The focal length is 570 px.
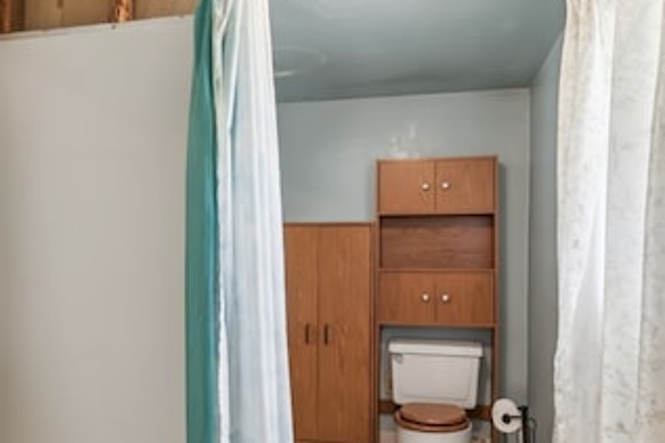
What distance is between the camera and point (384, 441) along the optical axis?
369 cm

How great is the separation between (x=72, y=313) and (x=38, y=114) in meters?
0.66

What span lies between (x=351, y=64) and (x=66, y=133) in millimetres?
1767

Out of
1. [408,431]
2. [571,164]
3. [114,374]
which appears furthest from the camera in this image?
[408,431]

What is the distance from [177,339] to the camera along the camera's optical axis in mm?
1687

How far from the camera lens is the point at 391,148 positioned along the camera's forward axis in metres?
3.82

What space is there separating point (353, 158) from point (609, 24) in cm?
208

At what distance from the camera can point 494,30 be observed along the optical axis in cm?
280

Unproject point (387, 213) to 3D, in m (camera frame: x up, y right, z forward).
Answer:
(0.04, 0.31, 3.56)

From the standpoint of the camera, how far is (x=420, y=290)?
3.53 metres

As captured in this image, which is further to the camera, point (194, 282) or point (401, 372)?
point (401, 372)

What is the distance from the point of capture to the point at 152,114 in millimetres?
1742

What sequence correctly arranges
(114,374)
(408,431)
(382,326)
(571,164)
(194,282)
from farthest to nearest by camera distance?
(382,326) > (408,431) > (571,164) > (114,374) > (194,282)

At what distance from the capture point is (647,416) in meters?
1.11

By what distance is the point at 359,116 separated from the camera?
386 cm

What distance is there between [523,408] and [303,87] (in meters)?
2.20

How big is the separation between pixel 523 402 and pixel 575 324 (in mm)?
1782

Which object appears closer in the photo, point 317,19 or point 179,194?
point 179,194

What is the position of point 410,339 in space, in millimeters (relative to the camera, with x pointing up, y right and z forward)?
(-752, 469, 3658)

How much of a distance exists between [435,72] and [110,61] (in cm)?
206

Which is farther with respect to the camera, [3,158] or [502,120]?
[502,120]

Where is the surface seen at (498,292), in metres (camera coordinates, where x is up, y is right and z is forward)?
(-0.44, 0.96, 3.54)

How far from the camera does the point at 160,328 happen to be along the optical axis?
1.70 metres
